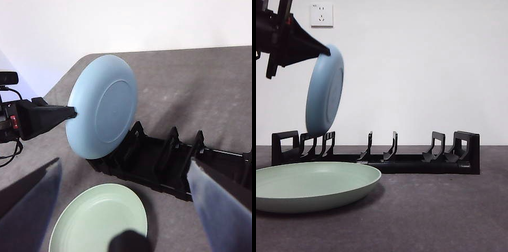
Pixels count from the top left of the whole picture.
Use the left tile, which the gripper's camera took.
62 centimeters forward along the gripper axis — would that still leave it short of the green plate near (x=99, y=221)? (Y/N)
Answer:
N
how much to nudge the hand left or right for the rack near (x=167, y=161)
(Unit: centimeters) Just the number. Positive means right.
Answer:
8.6
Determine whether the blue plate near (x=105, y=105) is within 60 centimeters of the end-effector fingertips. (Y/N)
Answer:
Y
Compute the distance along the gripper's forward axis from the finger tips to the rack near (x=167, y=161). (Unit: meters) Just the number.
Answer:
0.341
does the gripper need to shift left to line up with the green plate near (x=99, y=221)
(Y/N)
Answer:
Y
